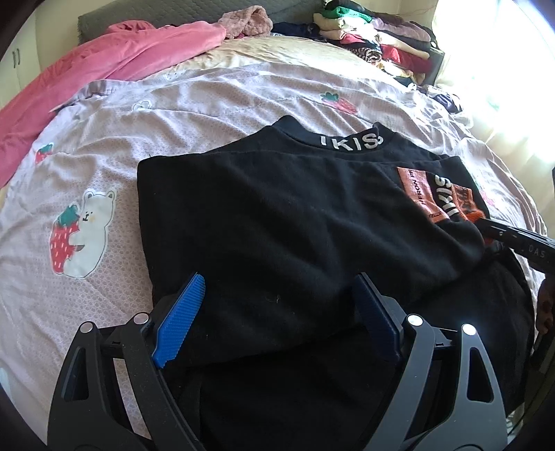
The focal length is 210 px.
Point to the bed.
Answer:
(207, 103)

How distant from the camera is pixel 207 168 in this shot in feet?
0.463

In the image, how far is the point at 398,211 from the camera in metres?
0.149

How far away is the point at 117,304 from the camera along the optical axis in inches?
4.18

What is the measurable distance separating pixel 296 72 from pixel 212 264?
0.426 meters

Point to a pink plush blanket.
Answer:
(103, 66)

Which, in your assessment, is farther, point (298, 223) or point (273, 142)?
point (273, 142)

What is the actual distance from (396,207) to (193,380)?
0.181 metres

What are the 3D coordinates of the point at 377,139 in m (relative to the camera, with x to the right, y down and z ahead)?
(0.120, -0.098, 0.221)

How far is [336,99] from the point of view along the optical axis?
305mm

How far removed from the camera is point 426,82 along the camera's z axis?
3.684 ft

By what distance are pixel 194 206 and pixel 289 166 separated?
7.5cm

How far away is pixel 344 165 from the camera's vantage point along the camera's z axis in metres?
0.174

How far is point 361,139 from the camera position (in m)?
0.218

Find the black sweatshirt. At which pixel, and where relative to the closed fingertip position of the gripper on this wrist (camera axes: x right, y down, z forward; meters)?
[277,222], offset (0.001, -0.034, -0.006)

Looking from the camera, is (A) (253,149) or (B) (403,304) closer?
(B) (403,304)

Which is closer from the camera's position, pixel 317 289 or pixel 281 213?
pixel 317 289

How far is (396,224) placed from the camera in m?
0.144

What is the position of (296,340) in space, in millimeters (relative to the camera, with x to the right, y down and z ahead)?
(10, 59, 95)

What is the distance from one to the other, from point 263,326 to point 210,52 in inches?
36.75
